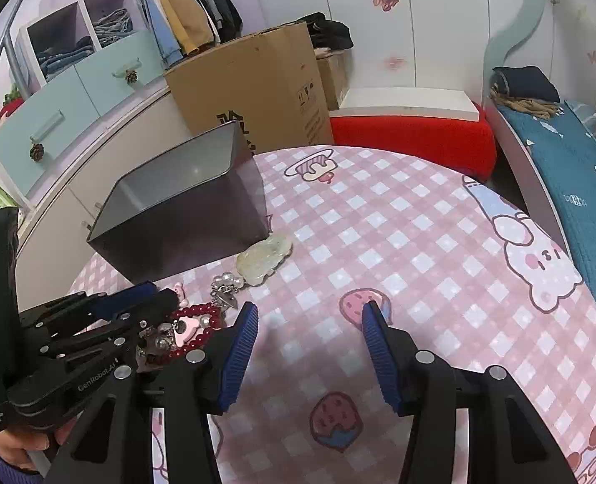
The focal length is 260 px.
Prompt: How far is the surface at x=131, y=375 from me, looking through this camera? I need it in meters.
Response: ~0.062 meters

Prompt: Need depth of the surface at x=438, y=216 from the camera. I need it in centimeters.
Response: ~16.9 centimeters

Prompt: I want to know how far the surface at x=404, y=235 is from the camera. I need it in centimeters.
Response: ~16.7 centimeters

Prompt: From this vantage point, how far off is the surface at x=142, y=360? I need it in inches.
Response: ~6.2 inches

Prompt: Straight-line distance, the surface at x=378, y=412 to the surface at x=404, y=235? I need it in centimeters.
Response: ~11.5 centimeters

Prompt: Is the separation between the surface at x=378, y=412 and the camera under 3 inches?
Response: no

